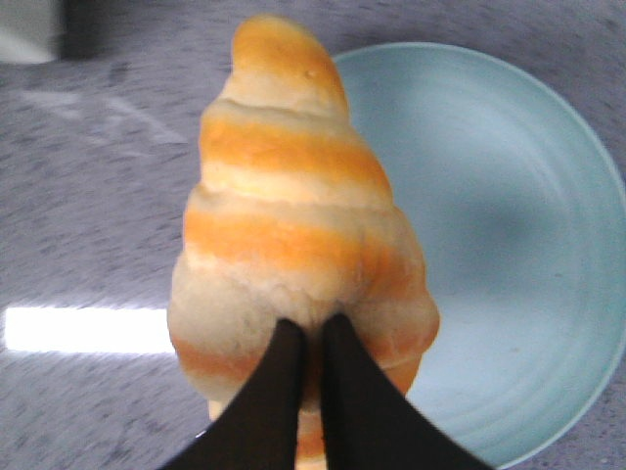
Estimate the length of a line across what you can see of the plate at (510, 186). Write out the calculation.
Real size ≈ 18.5 cm
Edge pixels: (463, 48), (548, 444)
Apparent size = √((548 − 463)² + (444 − 48)²) = 405 px
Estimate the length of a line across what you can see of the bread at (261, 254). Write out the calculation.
Real size ≈ 7.1 cm
Edge pixels: (171, 297), (392, 192)
Apparent size = √((392 − 171)² + (297 − 192)²) = 245 px
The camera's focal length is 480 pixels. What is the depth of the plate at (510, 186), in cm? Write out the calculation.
Distance from the camera = focal length × real size ÷ apparent size = 480 × 18.5 ÷ 405 = 21.9 cm
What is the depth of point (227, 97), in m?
0.14
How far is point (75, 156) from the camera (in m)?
0.24
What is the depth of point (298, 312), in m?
0.12
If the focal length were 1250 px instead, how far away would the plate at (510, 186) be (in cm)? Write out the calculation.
Distance from the camera = focal length × real size ÷ apparent size = 1250 × 18.5 ÷ 405 = 57.1 cm
